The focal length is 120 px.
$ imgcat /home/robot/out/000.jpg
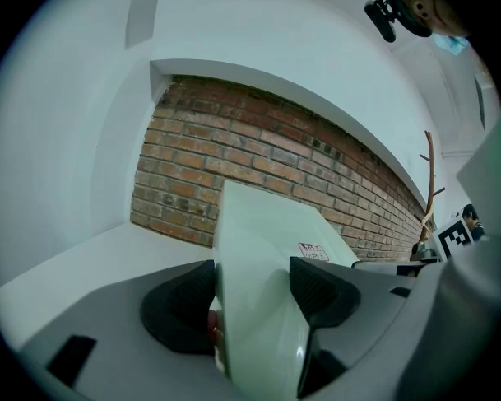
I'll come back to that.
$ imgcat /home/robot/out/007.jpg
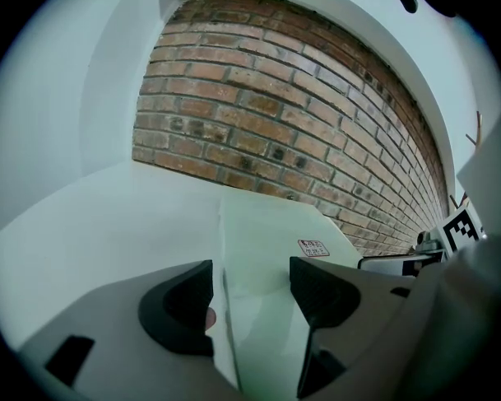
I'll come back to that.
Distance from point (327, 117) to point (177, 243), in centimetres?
Roughly 49.3 cm.

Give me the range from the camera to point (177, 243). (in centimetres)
Roughly 18.9 cm.

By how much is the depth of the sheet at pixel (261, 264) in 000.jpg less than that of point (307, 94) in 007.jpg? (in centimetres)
17.6 cm.

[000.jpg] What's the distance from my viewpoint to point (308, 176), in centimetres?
Roughly 50.1 cm.

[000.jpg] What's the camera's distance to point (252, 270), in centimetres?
Roughly 9.2 cm.

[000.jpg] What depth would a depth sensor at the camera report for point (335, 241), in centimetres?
Roughly 14.4 cm.

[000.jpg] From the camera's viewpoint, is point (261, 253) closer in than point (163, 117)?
Yes.

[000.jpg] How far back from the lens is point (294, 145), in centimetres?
Roughly 47.9 cm.

